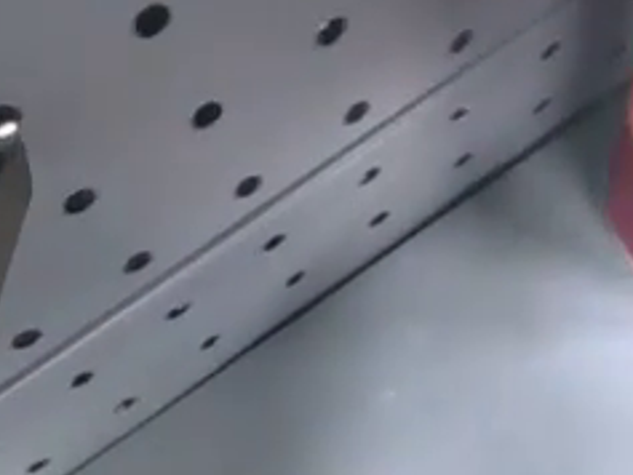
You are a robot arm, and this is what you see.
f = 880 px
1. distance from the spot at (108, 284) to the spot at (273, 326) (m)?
About 0.069 m, straight-line.
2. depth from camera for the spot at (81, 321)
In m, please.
Roughly 0.176 m.
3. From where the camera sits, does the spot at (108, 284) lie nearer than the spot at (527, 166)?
Yes
